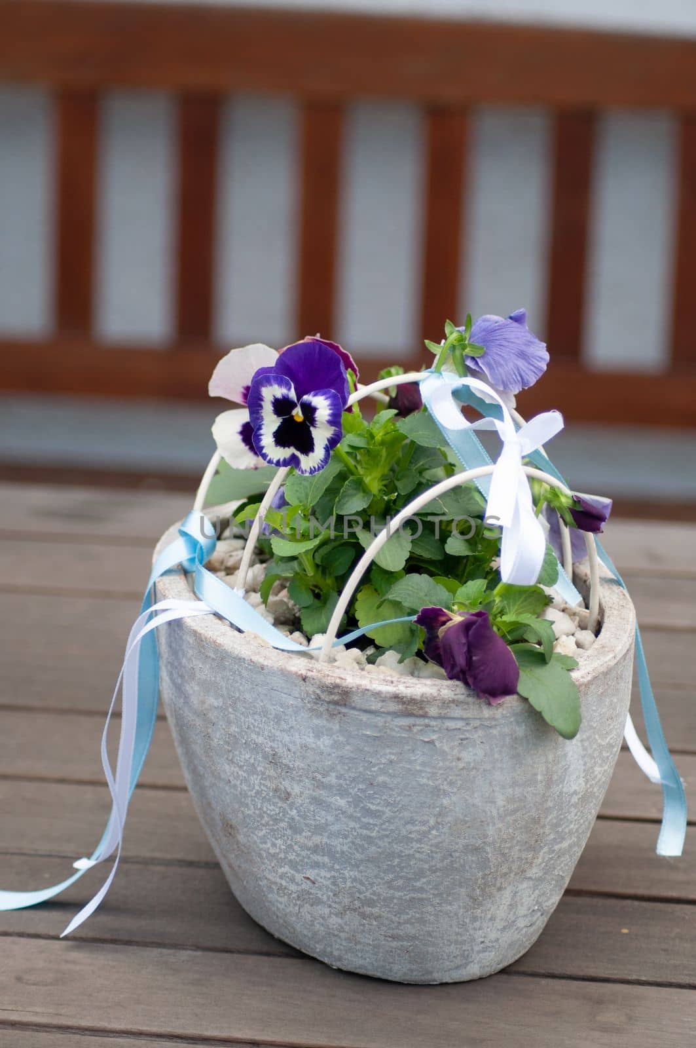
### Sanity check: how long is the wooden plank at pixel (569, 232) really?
271 mm.

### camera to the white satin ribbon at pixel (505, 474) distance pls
829 mm.

